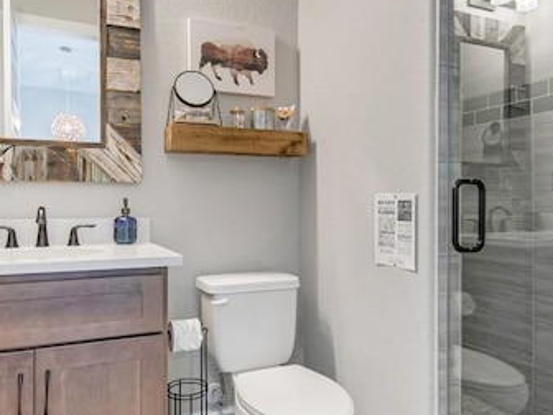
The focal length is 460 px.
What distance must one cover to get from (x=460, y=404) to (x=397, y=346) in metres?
0.26

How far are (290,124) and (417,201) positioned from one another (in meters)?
0.94

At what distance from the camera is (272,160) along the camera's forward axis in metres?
2.30

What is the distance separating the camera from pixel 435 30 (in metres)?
1.55

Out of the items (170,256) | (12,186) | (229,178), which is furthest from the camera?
(229,178)

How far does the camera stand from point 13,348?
1.25 m

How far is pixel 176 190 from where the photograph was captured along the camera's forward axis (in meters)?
2.08

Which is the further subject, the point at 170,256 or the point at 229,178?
the point at 229,178

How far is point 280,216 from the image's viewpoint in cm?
231

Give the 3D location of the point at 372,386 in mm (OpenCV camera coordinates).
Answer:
(372, 704, 1819)

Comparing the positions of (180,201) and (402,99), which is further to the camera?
(180,201)

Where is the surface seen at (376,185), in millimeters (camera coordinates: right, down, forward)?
(380, -85, 1808)

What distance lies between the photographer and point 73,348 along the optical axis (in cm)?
132

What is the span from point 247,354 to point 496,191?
1130 millimetres

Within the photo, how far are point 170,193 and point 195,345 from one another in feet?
2.26

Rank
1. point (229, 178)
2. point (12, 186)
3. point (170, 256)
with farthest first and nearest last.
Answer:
1. point (229, 178)
2. point (12, 186)
3. point (170, 256)

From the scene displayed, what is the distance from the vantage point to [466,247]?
5.10 feet

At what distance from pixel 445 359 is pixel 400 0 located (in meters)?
1.25

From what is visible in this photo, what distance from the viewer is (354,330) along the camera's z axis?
1.93 meters

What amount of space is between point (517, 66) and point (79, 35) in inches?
65.6

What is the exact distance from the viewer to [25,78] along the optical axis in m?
1.78

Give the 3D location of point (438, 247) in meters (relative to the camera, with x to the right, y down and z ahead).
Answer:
(0.53, 0.13, 1.54)

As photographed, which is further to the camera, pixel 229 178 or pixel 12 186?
pixel 229 178
